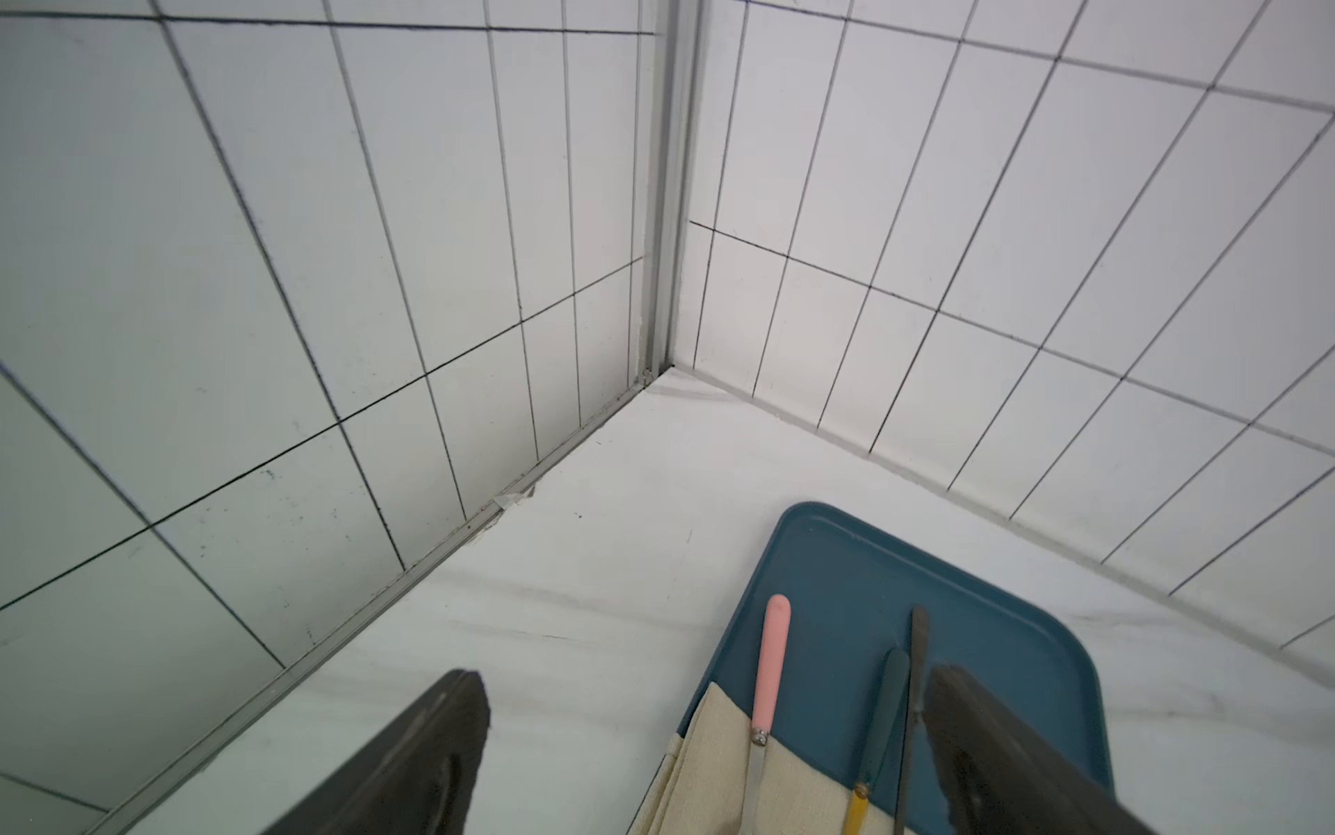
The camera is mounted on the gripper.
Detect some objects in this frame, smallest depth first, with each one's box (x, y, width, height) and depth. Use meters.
- beige cloth: [629, 683, 263, 152], 0.238 m
- pink handled tool: [752, 594, 39, 140], 0.306 m
- blue tray: [679, 502, 433, 333], 0.350 m

